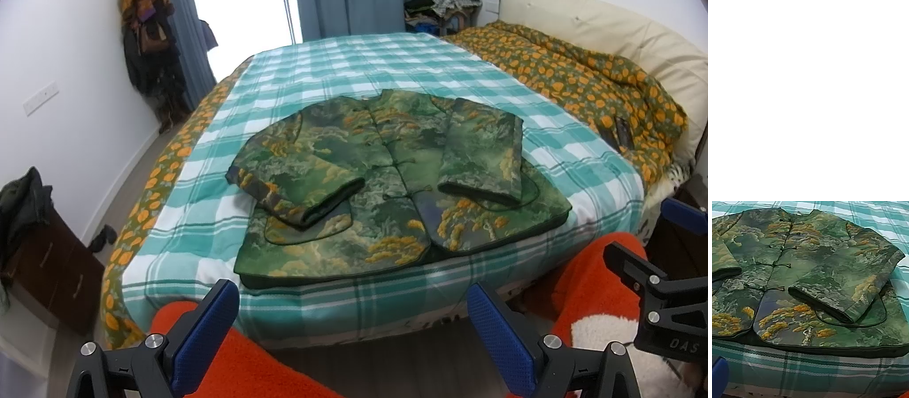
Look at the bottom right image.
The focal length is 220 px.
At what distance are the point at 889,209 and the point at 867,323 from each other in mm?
850

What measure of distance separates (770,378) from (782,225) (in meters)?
0.480

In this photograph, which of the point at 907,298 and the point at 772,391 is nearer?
the point at 772,391

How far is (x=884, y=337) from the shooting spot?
1.127ft

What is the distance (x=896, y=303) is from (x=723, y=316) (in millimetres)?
323

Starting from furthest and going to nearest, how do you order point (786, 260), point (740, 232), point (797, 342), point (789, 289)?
point (740, 232)
point (786, 260)
point (789, 289)
point (797, 342)

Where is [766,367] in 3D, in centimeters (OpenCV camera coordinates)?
(-7.3, 11.2, 34.8)

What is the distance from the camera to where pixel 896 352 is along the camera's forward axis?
0.342 metres

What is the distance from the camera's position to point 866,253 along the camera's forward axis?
488mm

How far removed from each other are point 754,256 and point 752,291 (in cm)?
13.9

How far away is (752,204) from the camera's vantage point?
0.836 m

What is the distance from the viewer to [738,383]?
1.204 feet

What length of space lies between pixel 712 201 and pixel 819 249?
616 millimetres

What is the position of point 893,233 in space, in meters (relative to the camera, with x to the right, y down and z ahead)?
(0.318, -0.254, 0.784)

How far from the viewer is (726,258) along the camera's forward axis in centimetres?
46.7

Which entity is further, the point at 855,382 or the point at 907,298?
the point at 907,298

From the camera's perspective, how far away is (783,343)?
0.328 metres

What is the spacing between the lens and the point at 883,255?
0.459 metres

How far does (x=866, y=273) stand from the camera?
0.439 meters

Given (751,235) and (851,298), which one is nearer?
(851,298)

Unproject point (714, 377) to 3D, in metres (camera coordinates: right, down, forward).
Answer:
(-0.047, 0.038, 0.097)

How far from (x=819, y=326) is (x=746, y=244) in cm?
33.8

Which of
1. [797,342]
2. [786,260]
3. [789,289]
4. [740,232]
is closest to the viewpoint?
[797,342]
